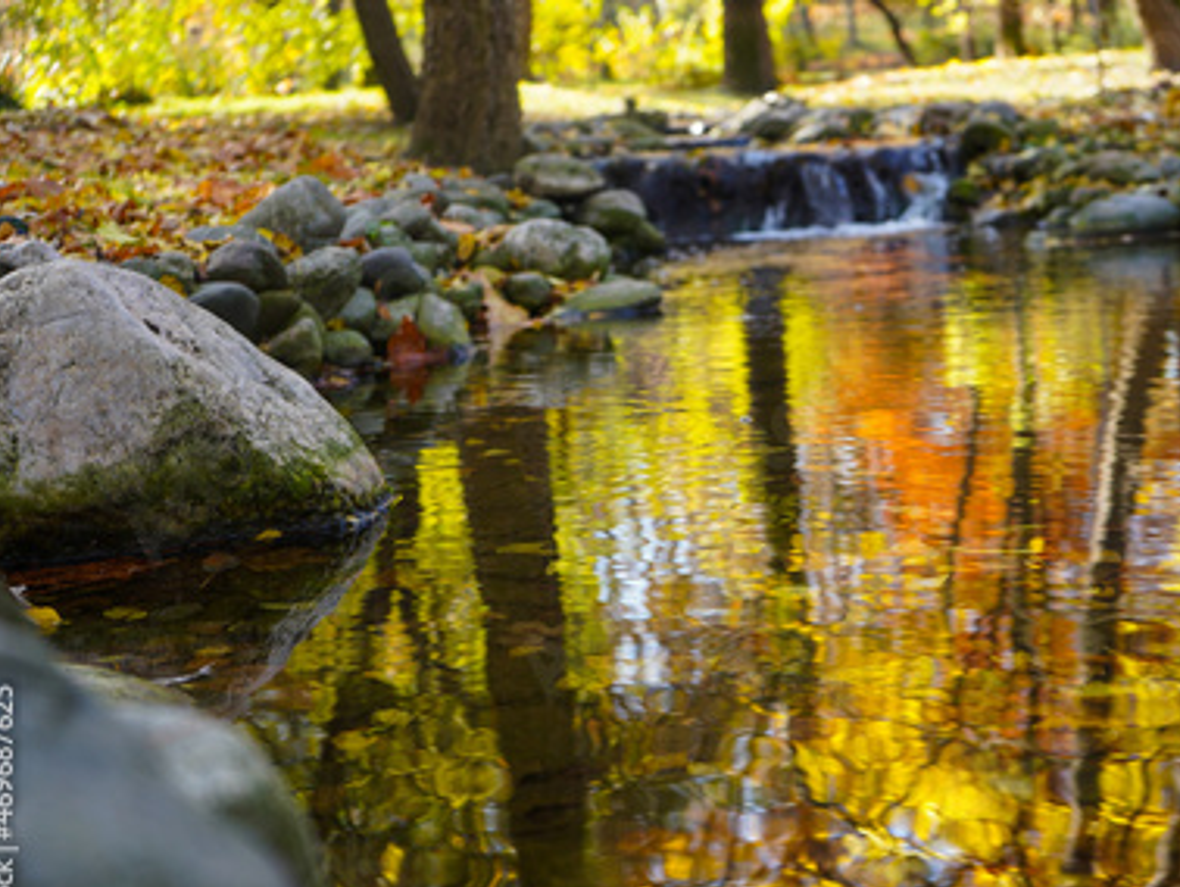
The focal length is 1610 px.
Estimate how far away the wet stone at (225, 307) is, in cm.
746.5
